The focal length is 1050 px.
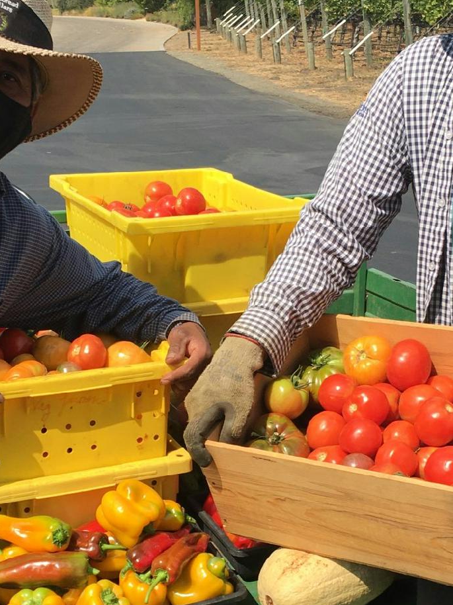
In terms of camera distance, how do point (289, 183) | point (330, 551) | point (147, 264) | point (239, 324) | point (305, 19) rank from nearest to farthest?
point (330, 551) → point (239, 324) → point (147, 264) → point (289, 183) → point (305, 19)

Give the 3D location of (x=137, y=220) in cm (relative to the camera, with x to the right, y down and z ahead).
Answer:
(-34, -31, 409)

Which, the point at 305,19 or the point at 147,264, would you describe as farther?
the point at 305,19

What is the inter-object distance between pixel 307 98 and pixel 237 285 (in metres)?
22.8

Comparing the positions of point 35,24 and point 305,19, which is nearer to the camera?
point 35,24

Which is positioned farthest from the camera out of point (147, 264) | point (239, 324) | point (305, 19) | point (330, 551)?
point (305, 19)

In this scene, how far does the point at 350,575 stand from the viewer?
267 centimetres

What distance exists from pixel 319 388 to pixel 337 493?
694mm

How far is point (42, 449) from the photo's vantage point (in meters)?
3.01

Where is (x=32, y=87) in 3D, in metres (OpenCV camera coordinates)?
(-0.56, -0.61, 3.09)

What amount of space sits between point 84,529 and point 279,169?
13715 millimetres

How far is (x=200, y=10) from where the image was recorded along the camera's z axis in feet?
178

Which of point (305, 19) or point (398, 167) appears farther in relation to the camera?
point (305, 19)

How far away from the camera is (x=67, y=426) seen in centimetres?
303

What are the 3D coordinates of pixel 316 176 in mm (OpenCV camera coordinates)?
(1345, -1861, 15849)

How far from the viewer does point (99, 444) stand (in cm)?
310

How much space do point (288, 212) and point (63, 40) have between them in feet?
140

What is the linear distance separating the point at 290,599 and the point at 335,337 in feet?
3.32

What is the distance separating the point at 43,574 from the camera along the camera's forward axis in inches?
106

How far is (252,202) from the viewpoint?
4889mm

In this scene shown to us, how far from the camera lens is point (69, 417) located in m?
3.02

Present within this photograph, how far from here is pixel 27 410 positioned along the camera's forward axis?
9.60ft

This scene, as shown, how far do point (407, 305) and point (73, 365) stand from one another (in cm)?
179
